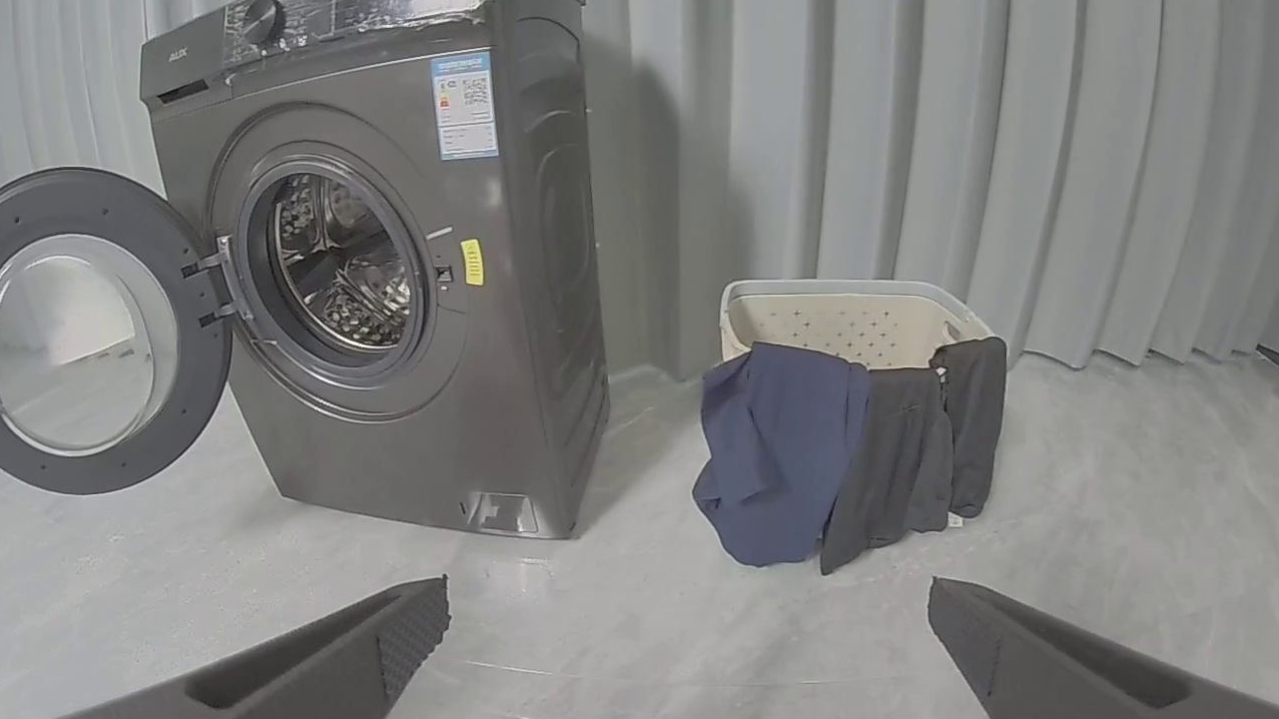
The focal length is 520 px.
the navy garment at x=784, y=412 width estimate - 18 centimeters.
